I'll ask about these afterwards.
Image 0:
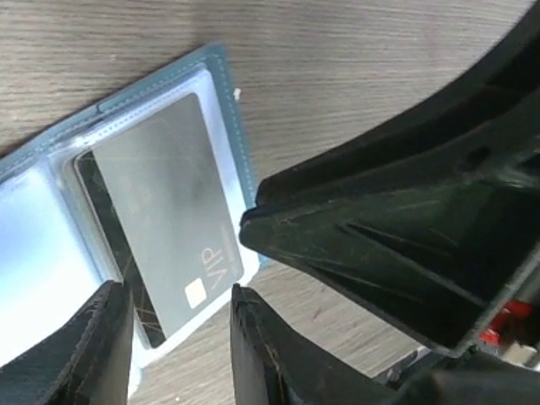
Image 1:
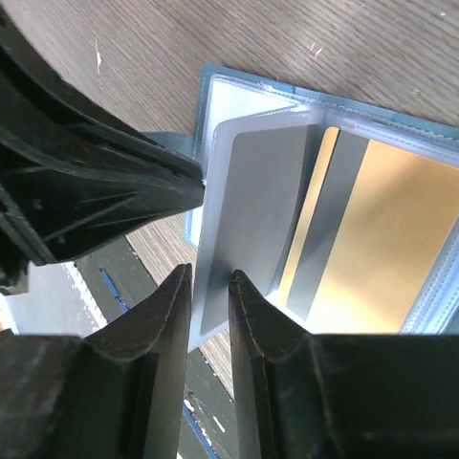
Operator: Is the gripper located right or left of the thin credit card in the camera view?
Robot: Left
